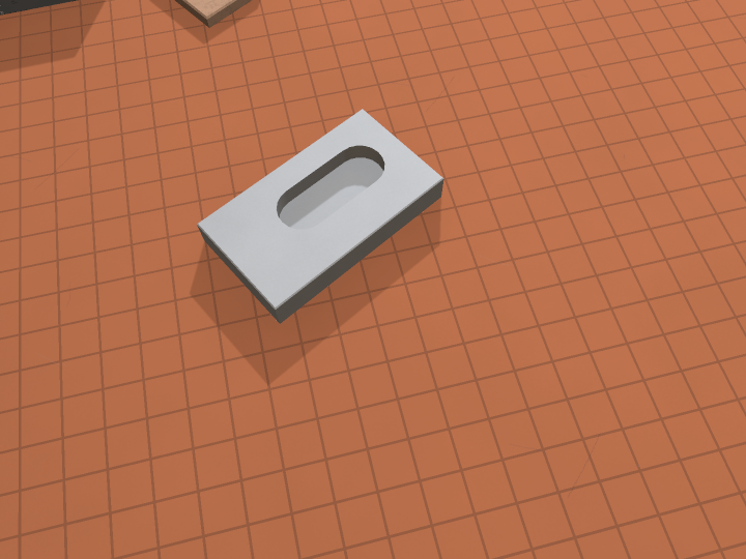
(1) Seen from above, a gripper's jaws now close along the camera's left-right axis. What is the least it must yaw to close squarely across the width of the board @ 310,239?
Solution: 49 degrees
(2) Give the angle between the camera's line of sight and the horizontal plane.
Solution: 63 degrees
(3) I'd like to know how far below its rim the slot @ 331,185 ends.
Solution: 8 millimetres
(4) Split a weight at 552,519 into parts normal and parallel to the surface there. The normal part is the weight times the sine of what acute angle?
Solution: 90 degrees
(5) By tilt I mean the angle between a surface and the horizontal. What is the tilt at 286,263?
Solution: 0 degrees
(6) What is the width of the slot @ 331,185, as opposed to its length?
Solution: 21 millimetres
